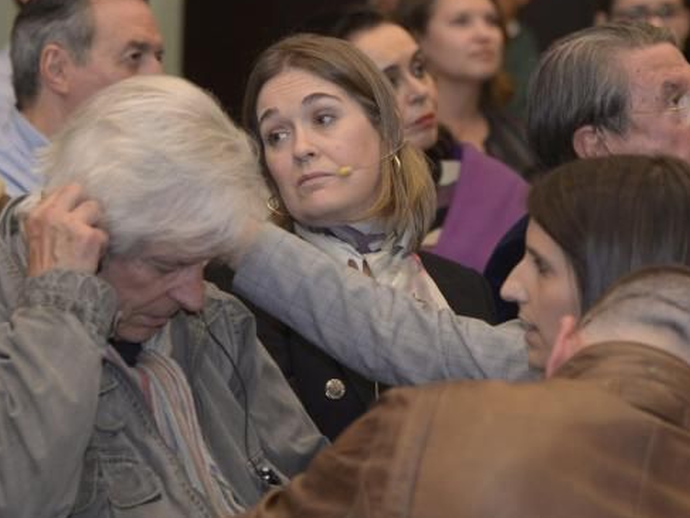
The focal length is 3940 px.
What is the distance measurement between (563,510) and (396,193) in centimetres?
300

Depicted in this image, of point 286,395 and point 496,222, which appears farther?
point 496,222

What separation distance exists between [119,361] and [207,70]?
29.4ft

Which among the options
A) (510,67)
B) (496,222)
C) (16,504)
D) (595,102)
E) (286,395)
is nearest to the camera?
(16,504)

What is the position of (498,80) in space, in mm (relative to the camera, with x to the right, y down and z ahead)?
(451, -526, 11609)

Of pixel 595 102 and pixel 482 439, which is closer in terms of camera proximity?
pixel 482 439

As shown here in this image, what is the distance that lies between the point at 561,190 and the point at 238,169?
64 cm

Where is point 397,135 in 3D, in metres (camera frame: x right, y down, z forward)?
(0.09, -0.21, 6.86)

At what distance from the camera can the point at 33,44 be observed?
8852 mm

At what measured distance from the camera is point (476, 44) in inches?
424

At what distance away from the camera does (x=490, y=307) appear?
6.99m

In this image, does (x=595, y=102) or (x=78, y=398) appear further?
(x=595, y=102)

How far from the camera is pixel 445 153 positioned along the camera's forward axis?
9466mm

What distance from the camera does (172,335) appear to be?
564cm

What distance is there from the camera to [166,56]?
12282mm

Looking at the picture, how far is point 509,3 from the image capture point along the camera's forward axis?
48.3ft

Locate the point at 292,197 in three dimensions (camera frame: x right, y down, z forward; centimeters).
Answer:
(-9, -10, 668)

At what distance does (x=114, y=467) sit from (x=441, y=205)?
3.85 meters

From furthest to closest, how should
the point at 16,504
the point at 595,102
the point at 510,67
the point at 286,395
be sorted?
the point at 510,67 > the point at 595,102 > the point at 286,395 > the point at 16,504

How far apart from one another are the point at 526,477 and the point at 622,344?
0.37 metres

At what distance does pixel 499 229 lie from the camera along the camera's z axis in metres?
8.96

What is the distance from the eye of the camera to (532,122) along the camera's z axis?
708cm

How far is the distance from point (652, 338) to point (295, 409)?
5.44 ft
